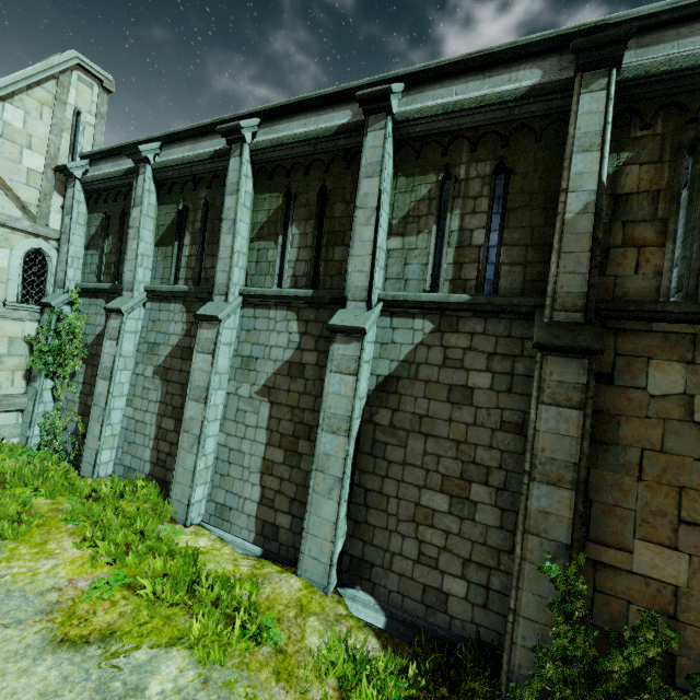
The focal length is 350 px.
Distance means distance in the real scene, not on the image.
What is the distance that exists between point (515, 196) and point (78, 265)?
13506mm

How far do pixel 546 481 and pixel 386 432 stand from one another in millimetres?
2722

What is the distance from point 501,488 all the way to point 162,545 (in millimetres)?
6202

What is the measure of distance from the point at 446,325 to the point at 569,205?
2648mm

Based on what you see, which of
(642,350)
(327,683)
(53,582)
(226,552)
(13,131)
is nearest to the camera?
(327,683)

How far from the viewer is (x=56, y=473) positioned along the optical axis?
871 centimetres

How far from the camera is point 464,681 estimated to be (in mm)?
4922

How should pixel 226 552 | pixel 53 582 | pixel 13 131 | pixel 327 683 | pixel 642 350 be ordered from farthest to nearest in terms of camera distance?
pixel 13 131, pixel 226 552, pixel 53 582, pixel 642 350, pixel 327 683

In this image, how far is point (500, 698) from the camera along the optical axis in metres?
4.90

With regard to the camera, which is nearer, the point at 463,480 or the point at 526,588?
the point at 526,588

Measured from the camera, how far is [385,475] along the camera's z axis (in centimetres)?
662

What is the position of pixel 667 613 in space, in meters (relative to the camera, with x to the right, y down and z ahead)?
(4.32, 3.57, 4.75)

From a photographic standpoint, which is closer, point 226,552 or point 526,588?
point 526,588

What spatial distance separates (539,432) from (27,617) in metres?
7.79

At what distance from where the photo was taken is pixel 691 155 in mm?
5363

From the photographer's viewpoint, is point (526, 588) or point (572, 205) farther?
point (572, 205)

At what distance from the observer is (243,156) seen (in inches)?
333

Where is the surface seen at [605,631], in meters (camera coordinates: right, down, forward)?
(3.43, 3.78, 4.70)

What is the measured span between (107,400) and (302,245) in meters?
6.95

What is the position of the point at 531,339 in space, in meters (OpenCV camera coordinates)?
(3.05, -0.18, 5.91)

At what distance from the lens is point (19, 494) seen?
26.9ft

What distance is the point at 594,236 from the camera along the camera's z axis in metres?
5.29

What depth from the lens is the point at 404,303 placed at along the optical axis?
6863 millimetres
